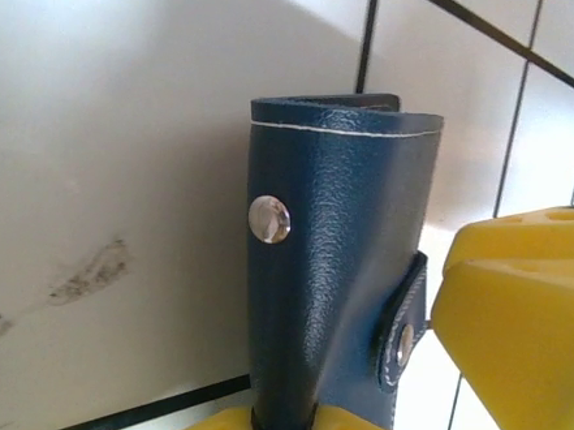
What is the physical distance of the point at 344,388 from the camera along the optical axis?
0.097 meters

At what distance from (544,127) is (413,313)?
5.67 inches

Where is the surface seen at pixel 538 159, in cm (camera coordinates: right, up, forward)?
(10.9, 2.4, 22.6)

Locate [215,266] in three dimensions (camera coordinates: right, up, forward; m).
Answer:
(-0.015, -0.011, 0.105)

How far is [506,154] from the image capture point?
20.1cm

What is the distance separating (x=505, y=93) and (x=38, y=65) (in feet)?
0.534

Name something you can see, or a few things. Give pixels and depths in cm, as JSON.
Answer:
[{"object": "silver snap", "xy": [270, 219], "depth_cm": 7.1}]

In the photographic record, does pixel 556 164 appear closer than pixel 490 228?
No

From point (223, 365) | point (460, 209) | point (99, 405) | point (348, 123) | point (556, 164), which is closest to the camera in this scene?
point (348, 123)

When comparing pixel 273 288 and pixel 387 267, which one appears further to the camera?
pixel 387 267

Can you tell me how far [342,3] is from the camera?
118 mm

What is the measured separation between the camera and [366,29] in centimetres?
12.5

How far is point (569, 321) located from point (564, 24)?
181 millimetres

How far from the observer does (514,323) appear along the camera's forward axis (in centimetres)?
8.6

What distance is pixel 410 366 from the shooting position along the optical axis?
179mm

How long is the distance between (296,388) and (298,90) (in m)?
0.065

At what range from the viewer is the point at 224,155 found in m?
0.101

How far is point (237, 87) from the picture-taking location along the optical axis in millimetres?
101
